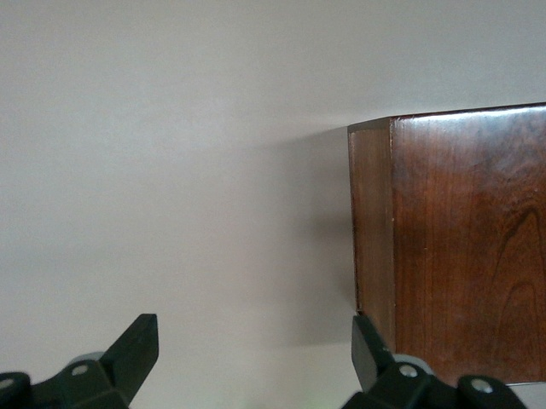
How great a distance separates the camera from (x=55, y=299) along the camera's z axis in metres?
0.627

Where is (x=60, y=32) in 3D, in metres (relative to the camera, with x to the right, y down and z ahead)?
(-0.352, -0.288, 0.537)

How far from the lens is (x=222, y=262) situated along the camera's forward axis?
24.10 inches

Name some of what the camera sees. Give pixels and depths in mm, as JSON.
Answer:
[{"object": "box", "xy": [461, 239], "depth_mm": 380}]

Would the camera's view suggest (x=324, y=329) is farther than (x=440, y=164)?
Yes

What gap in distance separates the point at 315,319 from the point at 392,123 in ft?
1.360

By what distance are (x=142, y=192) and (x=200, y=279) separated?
19.2cm

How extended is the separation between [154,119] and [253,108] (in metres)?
0.171

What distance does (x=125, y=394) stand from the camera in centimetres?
12.7

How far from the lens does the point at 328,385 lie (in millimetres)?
661

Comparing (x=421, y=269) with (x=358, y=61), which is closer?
(x=421, y=269)

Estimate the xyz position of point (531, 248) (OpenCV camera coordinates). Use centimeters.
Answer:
(29.8, 4.7, 38.2)

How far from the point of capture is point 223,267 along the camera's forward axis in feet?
2.013

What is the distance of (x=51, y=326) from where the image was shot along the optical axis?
0.637 meters

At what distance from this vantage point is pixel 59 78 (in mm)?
551

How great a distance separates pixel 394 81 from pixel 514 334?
0.407 metres

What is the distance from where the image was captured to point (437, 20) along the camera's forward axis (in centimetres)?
53.1

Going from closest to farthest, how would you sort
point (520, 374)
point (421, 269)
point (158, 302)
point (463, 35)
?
point (421, 269)
point (520, 374)
point (463, 35)
point (158, 302)
